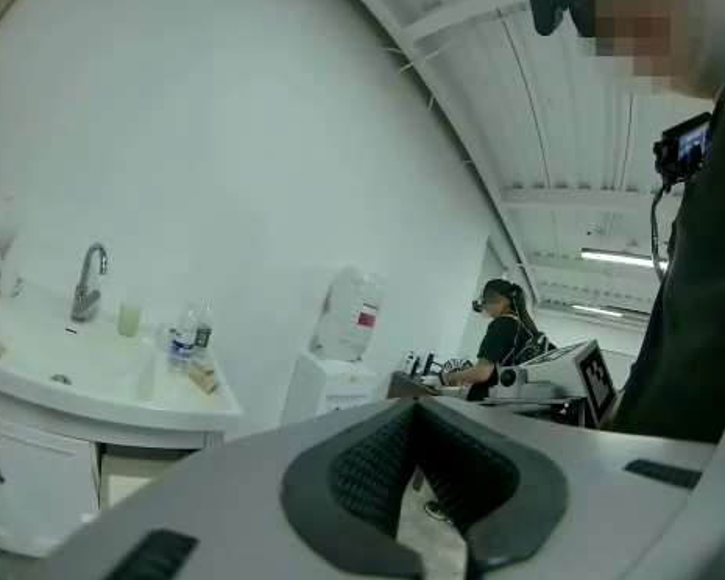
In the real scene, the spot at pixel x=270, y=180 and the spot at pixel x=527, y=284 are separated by 487 cm, point to point.
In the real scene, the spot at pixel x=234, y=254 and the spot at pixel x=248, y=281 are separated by 13 cm, point to point.
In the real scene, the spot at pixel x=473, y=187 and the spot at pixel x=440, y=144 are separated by 73 cm, point to point.
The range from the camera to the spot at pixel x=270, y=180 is 99 cm.
